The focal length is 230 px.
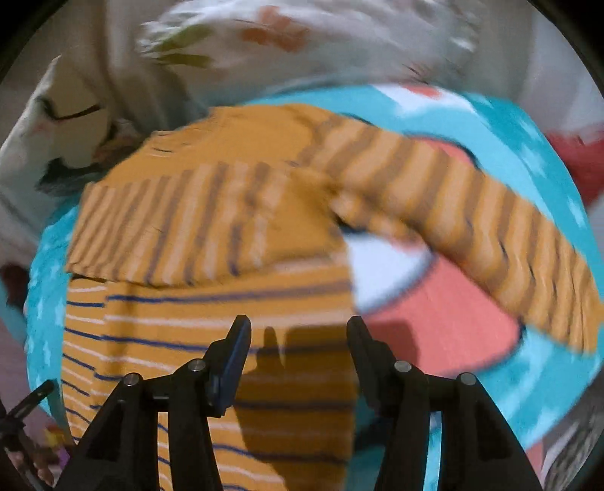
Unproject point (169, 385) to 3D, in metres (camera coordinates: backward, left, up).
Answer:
(-0.067, 0.047, -0.045)

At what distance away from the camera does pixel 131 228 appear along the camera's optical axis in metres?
0.20

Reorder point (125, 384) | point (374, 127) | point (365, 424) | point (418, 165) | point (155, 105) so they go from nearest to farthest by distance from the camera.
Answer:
point (125, 384) → point (365, 424) → point (418, 165) → point (374, 127) → point (155, 105)

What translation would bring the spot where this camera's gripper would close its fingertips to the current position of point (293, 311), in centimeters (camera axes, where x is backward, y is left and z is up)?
(-1.9, 0.4, 0.4)

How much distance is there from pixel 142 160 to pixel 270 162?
0.657 ft

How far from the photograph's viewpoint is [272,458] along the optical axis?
115 millimetres

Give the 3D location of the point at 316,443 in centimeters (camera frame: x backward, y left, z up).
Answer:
(-11.6, -1.1, -11.7)

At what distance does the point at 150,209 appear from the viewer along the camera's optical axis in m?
0.20

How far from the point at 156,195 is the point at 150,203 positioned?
0.035ft

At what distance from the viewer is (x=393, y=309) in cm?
14.4

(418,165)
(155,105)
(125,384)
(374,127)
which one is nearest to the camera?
(125,384)

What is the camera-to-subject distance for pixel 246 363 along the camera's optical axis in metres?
0.14

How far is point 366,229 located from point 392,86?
0.23 meters

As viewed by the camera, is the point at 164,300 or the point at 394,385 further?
the point at 164,300

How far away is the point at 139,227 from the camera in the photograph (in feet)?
0.64

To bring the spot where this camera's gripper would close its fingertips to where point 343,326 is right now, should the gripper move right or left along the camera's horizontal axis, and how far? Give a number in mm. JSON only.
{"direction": "right", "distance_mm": 26}

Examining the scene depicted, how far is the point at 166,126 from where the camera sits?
32.4 centimetres

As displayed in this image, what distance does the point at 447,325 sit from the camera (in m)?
0.13

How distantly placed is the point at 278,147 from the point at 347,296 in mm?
146

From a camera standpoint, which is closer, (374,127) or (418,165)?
(418,165)

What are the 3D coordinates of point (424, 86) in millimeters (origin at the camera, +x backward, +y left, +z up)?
(-220, -176, 244)

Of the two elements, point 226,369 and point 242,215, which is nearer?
point 226,369

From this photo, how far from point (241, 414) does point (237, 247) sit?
0.397ft

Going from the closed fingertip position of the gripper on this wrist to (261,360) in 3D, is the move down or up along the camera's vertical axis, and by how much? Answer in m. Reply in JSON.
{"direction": "down", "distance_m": 0.028}

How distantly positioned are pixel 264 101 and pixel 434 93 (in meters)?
0.23

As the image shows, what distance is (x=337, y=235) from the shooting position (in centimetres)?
15.9

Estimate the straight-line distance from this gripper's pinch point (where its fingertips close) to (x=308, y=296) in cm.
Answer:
2.5
